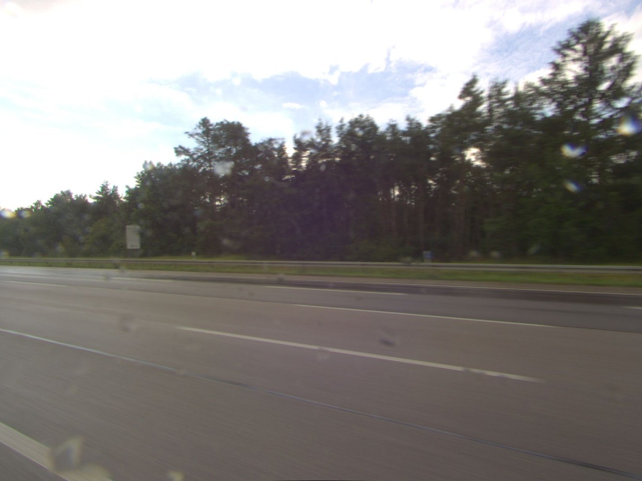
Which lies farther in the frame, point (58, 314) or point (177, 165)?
point (177, 165)

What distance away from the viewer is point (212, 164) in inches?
1759

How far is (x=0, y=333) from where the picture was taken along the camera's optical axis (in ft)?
23.5

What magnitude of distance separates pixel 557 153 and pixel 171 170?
150 ft

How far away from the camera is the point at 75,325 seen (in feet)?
25.9

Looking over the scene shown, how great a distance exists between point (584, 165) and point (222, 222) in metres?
33.8

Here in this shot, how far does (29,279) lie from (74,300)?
12.0m

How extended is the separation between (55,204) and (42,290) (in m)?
59.8

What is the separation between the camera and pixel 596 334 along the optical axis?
7.12 meters

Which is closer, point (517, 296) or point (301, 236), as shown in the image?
point (517, 296)

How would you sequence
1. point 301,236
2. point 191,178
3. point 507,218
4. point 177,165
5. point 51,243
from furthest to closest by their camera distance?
point 51,243 → point 177,165 → point 191,178 → point 301,236 → point 507,218

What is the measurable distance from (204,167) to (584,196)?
4152 cm

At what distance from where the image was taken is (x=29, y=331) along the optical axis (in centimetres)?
736

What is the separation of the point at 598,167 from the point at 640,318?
22.2 metres

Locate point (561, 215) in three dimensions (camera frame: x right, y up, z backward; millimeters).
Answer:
(15032, 1538, -24762)

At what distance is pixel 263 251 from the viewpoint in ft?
143

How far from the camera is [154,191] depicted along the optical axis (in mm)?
51391

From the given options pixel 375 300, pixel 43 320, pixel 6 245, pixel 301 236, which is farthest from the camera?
pixel 301 236

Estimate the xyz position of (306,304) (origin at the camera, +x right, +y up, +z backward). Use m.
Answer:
(-0.42, -1.71, -11.02)

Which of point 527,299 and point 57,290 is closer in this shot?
point 527,299

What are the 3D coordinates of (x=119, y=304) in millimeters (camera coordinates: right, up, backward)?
(-5701, -1732, -11051)

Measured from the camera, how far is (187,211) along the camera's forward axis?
50003 mm

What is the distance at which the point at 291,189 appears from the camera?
37657 millimetres
